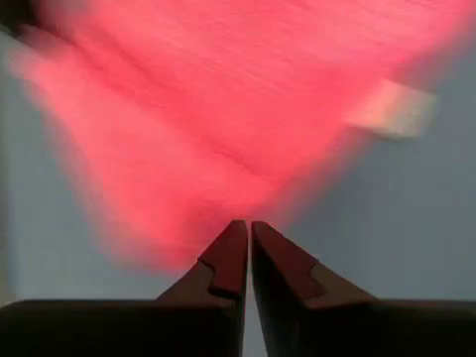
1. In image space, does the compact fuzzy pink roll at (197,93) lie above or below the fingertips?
In the picture, the compact fuzzy pink roll at (197,93) is above the fingertips.
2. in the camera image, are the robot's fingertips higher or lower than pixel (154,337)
The robot's fingertips are higher in the camera image.
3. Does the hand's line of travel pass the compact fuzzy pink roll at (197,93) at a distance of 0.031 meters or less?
no
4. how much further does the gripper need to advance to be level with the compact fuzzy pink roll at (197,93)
5.7 centimeters or so.
